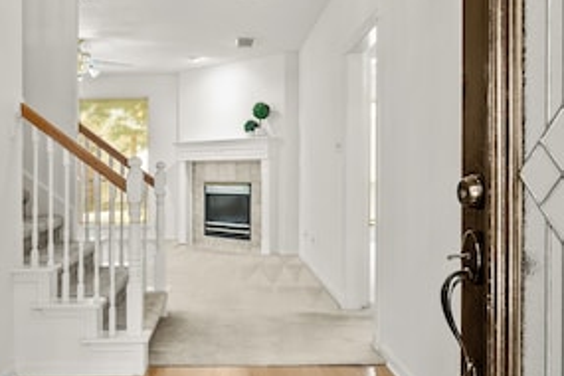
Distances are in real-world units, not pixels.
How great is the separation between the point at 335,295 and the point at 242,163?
4083mm

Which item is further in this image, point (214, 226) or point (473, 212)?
point (214, 226)

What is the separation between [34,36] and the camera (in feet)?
16.0

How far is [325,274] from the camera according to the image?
264 inches

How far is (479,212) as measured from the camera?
1.17 meters

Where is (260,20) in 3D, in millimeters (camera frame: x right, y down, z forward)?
(-223, -1650, 6915)

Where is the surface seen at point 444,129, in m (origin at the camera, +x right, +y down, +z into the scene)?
(0.68, -0.25, 3.02)

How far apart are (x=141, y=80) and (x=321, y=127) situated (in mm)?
5020

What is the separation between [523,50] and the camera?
3.49 ft

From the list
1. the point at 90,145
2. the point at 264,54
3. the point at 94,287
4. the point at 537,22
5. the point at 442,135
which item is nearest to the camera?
the point at 537,22

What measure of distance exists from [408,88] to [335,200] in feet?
9.01

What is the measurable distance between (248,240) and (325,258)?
3.16m

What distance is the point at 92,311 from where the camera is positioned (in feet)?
12.2

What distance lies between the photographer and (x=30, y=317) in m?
3.72

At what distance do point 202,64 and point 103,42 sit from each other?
2277 millimetres

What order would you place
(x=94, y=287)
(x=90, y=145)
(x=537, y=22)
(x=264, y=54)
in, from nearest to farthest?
(x=537, y=22) → (x=94, y=287) → (x=90, y=145) → (x=264, y=54)

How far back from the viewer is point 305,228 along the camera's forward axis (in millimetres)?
8271

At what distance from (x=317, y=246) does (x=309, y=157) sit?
1.07 metres

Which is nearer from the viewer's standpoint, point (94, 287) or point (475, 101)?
point (475, 101)

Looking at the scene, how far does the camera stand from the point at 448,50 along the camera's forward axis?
9.76 feet

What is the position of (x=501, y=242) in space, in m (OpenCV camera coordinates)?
(0.33, 0.08, 1.09)

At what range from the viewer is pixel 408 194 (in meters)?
3.65

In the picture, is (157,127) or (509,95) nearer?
(509,95)
